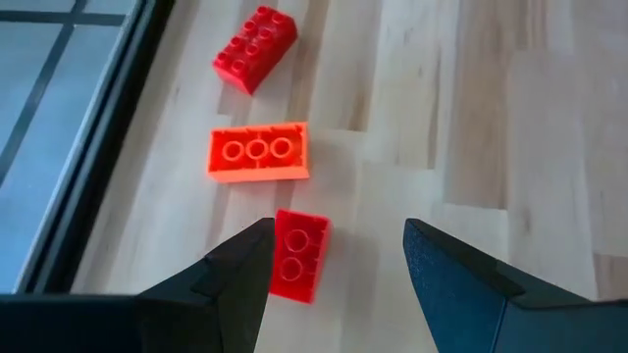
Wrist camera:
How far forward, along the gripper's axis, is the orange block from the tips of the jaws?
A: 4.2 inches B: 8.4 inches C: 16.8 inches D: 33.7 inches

A

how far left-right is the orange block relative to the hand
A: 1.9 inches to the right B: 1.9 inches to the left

B

